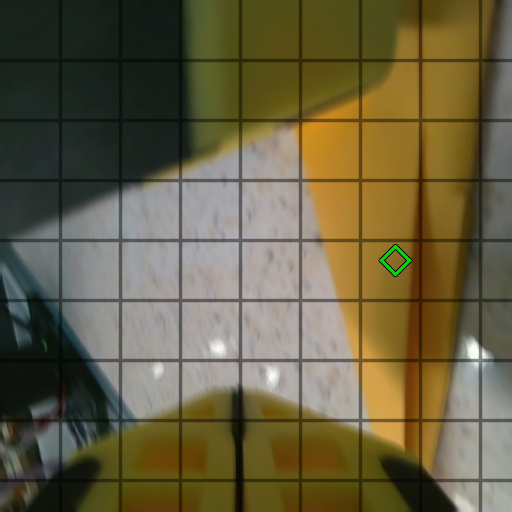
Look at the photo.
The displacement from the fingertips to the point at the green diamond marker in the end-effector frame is 1.5 inches to the right, 1.0 inches up and 0.8 inches forward.
